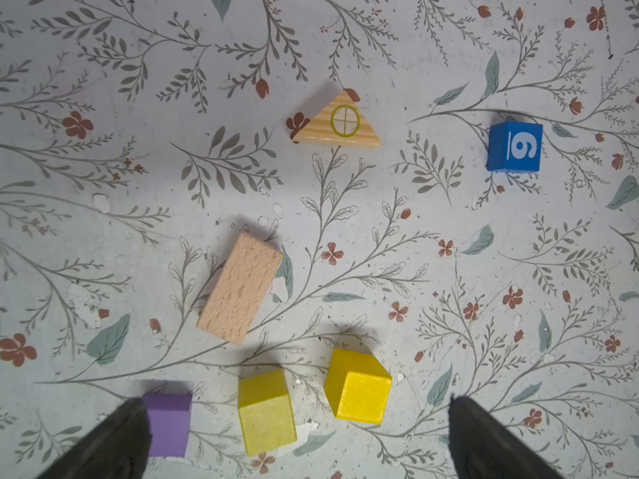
between point <570, 270> and point <63, 423> which is further from camera -> point <570, 270>
closest to cam between point <528, 175> and point <186, 281>? -> point <186, 281>
Work out how far point <457, 438> is from the camera's viewpoint. -> 95 millimetres
For my depth test, please say which of point <172, 123> and point <554, 465> is the farther object. -> point <554, 465>
